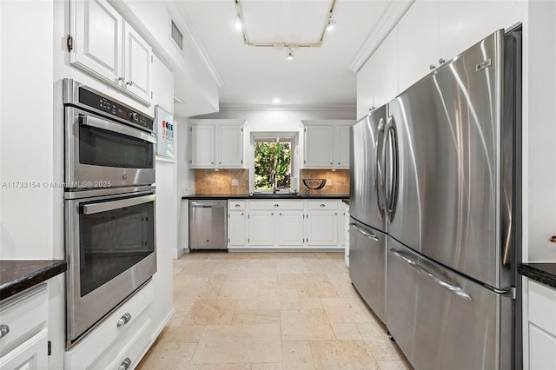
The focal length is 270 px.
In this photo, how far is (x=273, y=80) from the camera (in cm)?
391

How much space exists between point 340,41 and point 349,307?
2.64m

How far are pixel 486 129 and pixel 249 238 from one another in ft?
12.9

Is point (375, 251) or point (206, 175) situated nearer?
point (375, 251)

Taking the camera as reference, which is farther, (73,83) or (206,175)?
(206,175)

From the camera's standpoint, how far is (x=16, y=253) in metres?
1.05

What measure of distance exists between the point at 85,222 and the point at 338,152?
4322mm

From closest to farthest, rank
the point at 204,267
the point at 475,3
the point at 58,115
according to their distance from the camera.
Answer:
the point at 58,115
the point at 475,3
the point at 204,267

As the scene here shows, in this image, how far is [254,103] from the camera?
17.1 feet

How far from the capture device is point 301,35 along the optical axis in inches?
106

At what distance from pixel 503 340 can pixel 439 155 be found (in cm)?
85

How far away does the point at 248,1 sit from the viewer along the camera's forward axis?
2189 mm

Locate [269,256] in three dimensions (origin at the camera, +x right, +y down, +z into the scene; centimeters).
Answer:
(-13, 117, 447)

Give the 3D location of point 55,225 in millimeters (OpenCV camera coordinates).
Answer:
(-879, 159, 1085)

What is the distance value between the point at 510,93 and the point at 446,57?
59cm

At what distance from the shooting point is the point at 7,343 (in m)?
0.81

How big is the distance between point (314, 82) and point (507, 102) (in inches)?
125

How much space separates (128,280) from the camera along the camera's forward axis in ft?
5.09

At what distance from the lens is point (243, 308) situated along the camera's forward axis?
264 centimetres

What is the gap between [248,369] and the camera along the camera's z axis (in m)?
1.79

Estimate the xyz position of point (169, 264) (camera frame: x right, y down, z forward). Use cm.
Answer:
(-91, 67, 230)

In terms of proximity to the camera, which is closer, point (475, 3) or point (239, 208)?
point (475, 3)

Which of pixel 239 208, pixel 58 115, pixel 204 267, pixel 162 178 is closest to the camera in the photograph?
pixel 58 115
